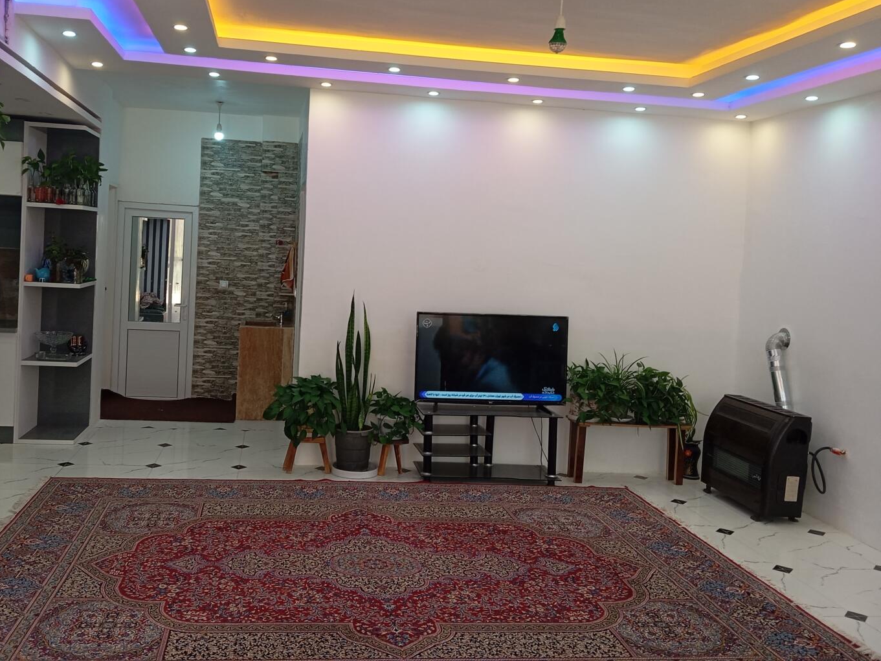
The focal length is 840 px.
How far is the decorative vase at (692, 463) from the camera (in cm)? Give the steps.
Endpoints: (692, 441), (692, 480)
Actual span ≈ 30.2 cm
Span in the image = 480 - 441 = 39 px
Depth = focal length · actual span / span in the image = 840 · 30.2 / 39 = 650.5 cm
